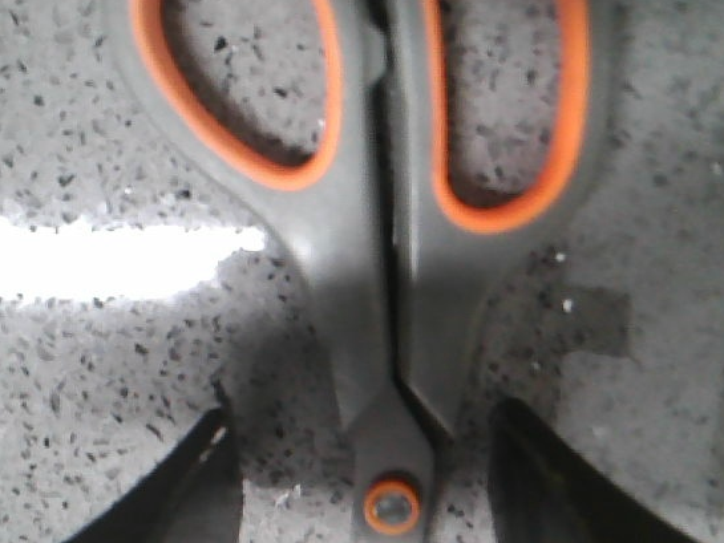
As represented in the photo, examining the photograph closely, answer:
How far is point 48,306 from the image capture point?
12.3 cm

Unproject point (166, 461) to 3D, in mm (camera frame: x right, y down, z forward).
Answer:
(-28, 27, 94)

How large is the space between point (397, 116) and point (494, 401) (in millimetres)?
59

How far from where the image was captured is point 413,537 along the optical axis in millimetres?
128

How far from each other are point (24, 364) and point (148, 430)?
1.04 inches

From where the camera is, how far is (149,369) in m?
0.126

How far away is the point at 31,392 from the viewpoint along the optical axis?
127 millimetres

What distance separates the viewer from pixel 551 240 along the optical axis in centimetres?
12.0

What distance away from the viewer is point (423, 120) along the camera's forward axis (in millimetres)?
105

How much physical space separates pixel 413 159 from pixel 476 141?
0.015 metres

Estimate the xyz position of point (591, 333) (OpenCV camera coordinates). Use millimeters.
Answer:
(44, 12, 125)

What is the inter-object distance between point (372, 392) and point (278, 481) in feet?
0.102

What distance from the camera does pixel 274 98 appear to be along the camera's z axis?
0.113 metres

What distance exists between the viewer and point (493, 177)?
0.116 m

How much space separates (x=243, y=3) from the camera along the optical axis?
10.9 centimetres

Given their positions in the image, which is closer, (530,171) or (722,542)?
(530,171)

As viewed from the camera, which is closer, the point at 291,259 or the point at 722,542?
the point at 291,259

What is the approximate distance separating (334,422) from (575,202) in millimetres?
62

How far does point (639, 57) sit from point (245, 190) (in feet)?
0.234

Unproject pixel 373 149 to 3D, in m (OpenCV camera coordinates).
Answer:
(0.002, -0.020, 0.108)
